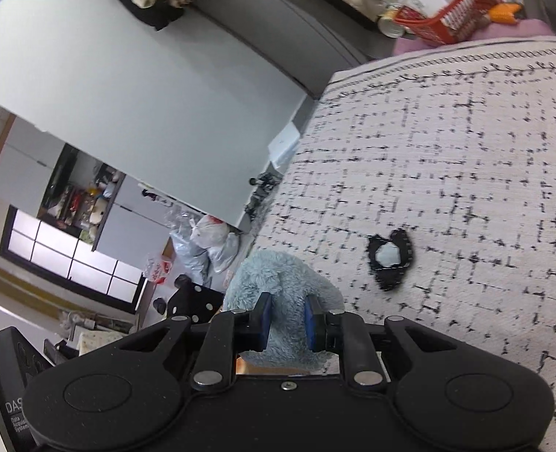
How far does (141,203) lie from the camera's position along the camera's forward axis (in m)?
2.22

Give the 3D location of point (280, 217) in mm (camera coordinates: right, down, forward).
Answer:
(5, -14, 467)

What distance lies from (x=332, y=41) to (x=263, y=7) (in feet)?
1.14

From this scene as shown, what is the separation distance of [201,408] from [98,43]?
1.49m

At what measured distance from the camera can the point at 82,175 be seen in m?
2.23

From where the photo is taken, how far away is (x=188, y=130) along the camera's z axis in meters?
1.22

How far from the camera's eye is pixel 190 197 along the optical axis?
130.4 centimetres

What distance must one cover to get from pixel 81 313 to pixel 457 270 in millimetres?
3208

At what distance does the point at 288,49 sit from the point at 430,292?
1.35 meters

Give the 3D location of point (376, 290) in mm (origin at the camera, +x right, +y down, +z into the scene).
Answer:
(107, 70, 279)

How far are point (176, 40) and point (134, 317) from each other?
2759 millimetres

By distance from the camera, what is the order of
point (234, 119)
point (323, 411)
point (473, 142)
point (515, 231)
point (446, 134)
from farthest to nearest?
1. point (234, 119)
2. point (446, 134)
3. point (473, 142)
4. point (515, 231)
5. point (323, 411)

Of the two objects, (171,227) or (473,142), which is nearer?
(473,142)

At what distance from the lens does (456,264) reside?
216mm

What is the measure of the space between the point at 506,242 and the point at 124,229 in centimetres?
255.4

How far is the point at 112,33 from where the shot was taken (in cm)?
88.3

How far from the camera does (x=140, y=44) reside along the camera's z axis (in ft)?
3.21

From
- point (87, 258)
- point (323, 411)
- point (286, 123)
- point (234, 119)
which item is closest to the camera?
point (323, 411)

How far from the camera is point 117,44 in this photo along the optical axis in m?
0.92

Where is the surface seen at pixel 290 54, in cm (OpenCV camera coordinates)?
(5.6, -88.3, 121.0)

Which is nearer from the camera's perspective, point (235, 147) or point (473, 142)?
point (473, 142)

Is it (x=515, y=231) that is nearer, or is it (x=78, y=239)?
(x=515, y=231)

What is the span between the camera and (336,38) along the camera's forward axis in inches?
37.51
